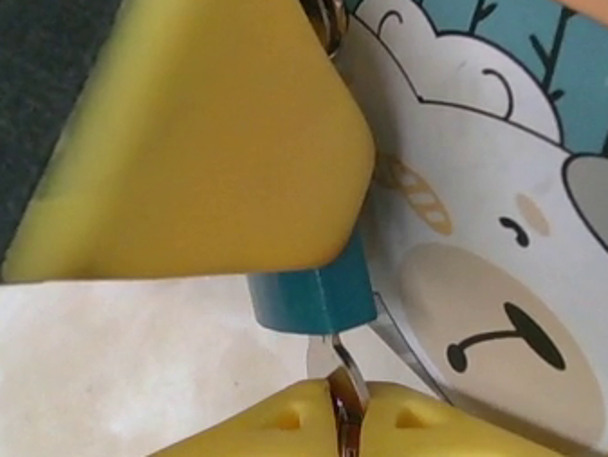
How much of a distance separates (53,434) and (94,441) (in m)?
0.012

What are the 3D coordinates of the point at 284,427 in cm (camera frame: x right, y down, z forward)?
(-0.2, 2.2, 8.4)

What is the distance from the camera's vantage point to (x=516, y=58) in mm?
65

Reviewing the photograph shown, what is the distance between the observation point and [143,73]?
49 millimetres

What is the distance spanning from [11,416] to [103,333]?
30 millimetres

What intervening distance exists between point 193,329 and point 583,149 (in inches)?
5.38

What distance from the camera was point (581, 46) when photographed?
0.193 ft

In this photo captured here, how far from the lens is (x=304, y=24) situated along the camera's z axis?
0.060 m

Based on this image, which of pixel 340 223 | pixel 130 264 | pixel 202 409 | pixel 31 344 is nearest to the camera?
pixel 130 264

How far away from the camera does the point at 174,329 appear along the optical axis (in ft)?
0.613

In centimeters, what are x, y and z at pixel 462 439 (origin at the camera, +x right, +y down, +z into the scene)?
(1.7, 2.2, 7.7)

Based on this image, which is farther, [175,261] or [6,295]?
[6,295]

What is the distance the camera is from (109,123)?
0.049 meters

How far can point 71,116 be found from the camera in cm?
4.7

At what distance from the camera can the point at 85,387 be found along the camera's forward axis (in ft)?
0.610

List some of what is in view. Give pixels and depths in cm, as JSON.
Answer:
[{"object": "padlock", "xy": [305, 297], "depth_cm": 8.5}, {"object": "key", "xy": [345, 367], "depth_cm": 9.3}]

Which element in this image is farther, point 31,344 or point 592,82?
point 31,344
